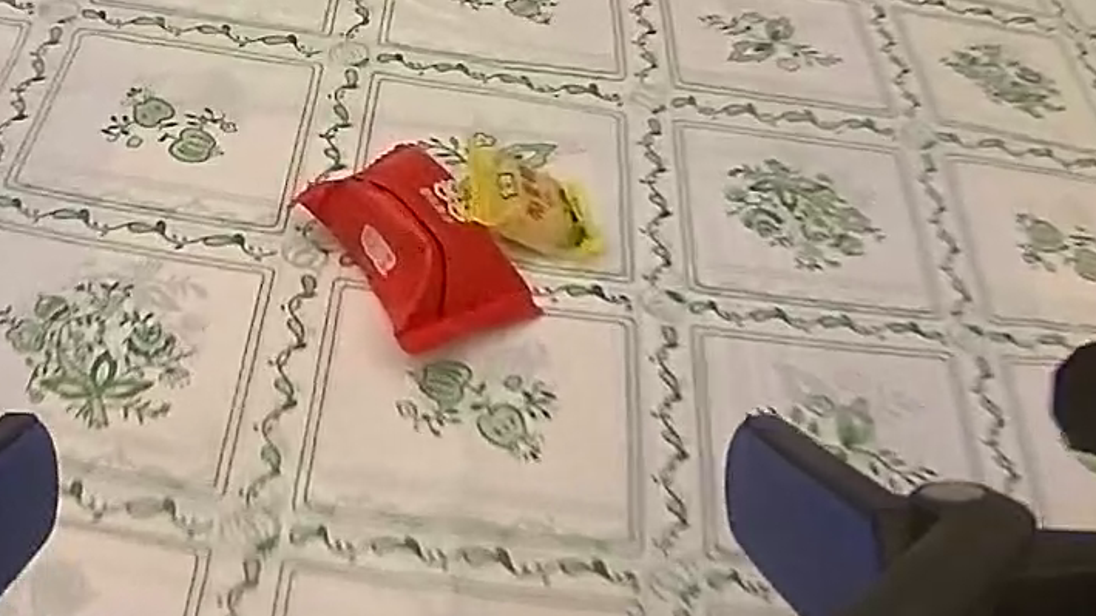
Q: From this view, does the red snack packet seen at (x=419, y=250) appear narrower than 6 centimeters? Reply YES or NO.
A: YES
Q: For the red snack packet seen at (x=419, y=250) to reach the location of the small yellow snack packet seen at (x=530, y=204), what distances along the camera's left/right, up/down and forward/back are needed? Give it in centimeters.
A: 3.1 right, 1.1 up, 1.9 forward
